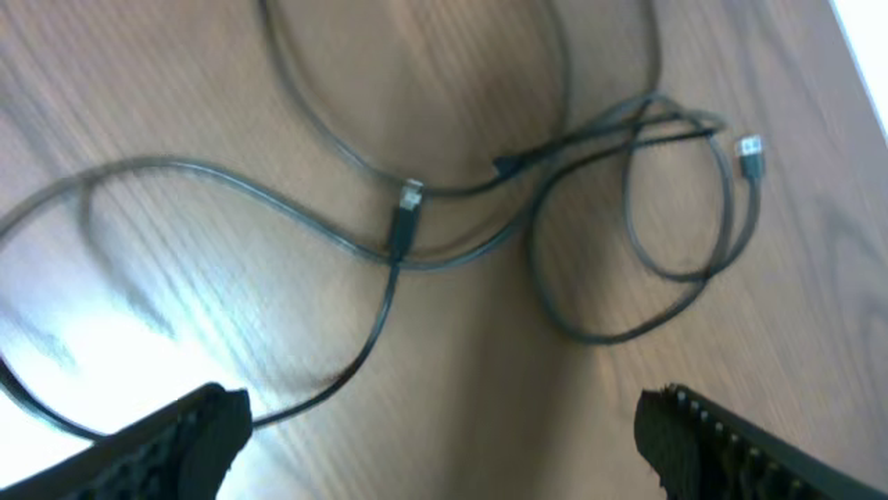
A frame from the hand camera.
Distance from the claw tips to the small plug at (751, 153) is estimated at 354 mm.
